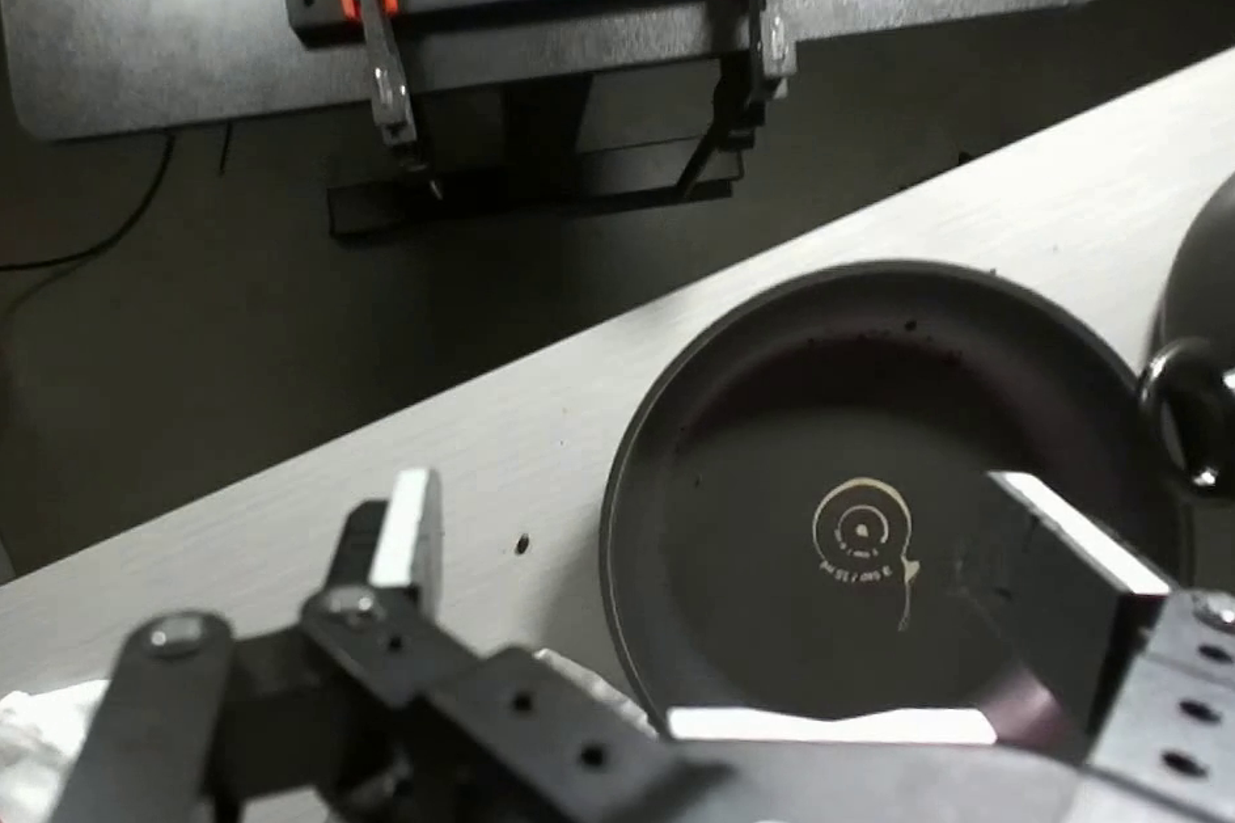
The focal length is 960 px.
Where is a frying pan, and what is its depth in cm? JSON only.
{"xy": [900, 375], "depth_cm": 54.7}
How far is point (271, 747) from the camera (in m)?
0.109
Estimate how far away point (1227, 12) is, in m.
1.419
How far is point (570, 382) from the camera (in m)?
0.568
